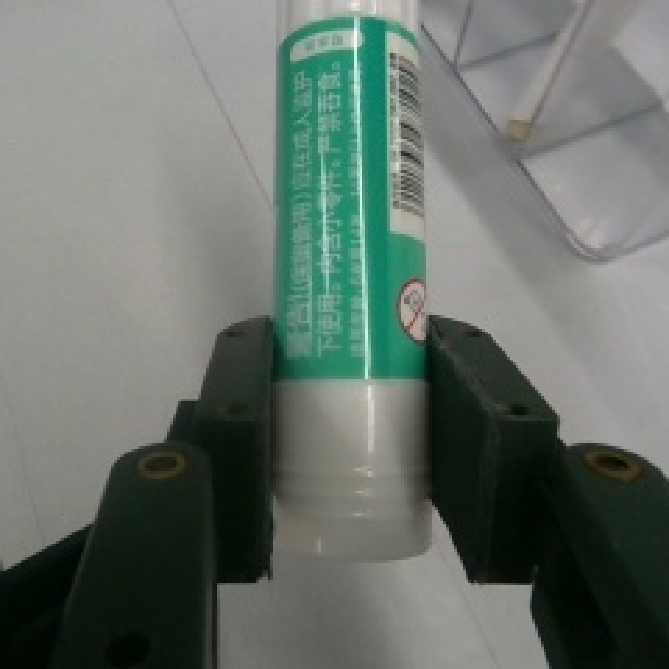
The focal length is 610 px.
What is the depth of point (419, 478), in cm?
7.8
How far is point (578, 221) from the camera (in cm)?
18.4
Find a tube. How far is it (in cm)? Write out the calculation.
Location: (349, 221)
Edge pixels: (277, 280), (425, 280)
Span in pixels = 425 - 277 = 148 px
Real span ≈ 2.0 cm
Distance from the camera = focal length × real span / span in pixels = 610 × 2.0 / 148 = 8.2 cm
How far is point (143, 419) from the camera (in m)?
0.166
